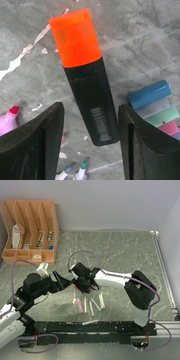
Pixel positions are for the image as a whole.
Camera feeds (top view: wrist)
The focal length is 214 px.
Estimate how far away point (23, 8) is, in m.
0.14
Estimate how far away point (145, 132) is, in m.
0.09
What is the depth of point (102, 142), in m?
0.17
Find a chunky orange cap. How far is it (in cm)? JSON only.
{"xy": [76, 37], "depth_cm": 12.9}
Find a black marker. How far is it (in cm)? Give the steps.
Position in the image: (93, 103)
Edge pixels: (69, 84), (106, 73)
Size in the image = sqrt((106 - 69)**2 + (84 - 73)**2) = 39 px
Real size ~ 2.6 cm
Distance = focal length * real size / size in the image = 214 * 2.6 / 39 = 14.3 cm
